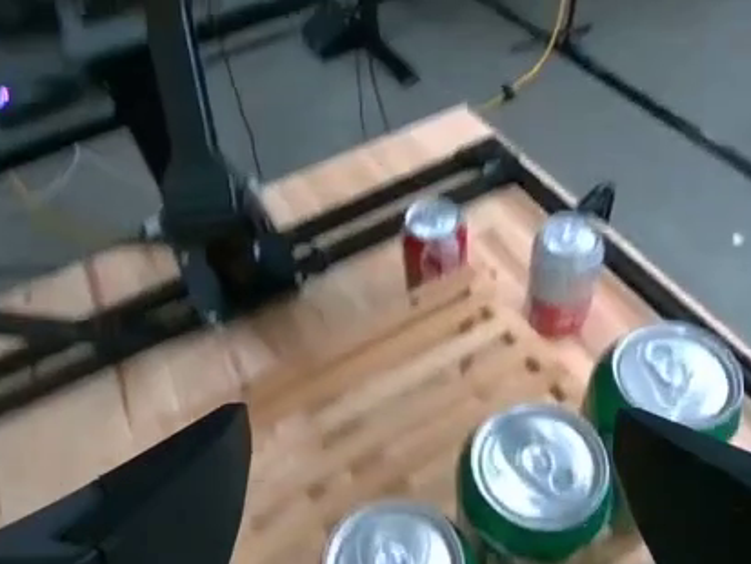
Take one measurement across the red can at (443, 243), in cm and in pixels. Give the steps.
True size ≈ 6.1 cm
Edges: (402, 243), (466, 243)
Size in the image = 466 - 402 = 64 px
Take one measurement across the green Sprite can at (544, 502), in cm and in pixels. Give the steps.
True size ≈ 6.0 cm
Edges: (495, 417), (573, 552)
Size in the image = √((573 - 495)² + (552 - 417)²) = 156 px
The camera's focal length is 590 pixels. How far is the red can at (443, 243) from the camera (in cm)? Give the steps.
Depth = focal length × true size / size in the image = 590 × 6.1 / 64 = 56.2 cm
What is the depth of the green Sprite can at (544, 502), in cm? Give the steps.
Depth = focal length × true size / size in the image = 590 × 6.0 / 156 = 22.7 cm
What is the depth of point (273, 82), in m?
2.522
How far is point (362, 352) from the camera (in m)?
0.425
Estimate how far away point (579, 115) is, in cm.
220.6
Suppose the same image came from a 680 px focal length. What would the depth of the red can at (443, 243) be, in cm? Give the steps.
Depth = focal length × true size / size in the image = 680 × 6.1 / 64 = 64.8 cm
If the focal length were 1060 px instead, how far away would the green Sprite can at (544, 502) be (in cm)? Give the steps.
Depth = focal length × true size / size in the image = 1060 × 6.0 / 156 = 40.8 cm
